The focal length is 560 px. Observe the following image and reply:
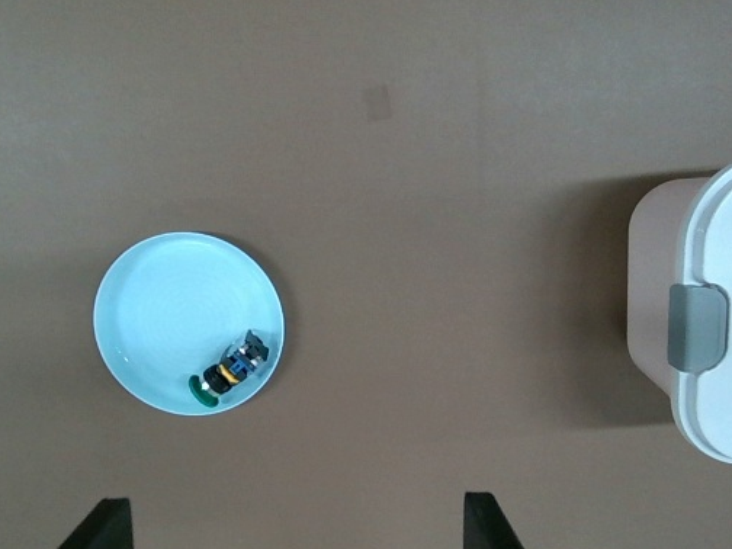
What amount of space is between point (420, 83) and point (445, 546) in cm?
48.6

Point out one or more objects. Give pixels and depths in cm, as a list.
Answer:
- blue plate [151,304]: 54.3 cm

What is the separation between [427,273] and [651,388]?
0.866ft

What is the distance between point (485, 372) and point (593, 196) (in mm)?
200

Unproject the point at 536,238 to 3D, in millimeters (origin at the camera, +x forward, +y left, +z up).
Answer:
(553, -164, 34)

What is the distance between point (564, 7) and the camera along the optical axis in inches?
20.23

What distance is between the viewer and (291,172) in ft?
1.74

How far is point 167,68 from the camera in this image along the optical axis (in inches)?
19.96

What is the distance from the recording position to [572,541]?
62.0 cm

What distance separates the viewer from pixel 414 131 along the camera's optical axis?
0.53 meters

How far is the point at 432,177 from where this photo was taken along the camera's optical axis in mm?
537

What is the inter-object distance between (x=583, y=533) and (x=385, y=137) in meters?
0.48

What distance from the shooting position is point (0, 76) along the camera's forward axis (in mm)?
501

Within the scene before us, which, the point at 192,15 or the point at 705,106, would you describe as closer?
the point at 192,15

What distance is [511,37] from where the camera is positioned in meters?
0.52

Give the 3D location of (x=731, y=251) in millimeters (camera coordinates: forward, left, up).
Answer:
(406, -256, 16)

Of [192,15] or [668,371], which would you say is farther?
[192,15]

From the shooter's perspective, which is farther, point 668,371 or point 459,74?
point 459,74
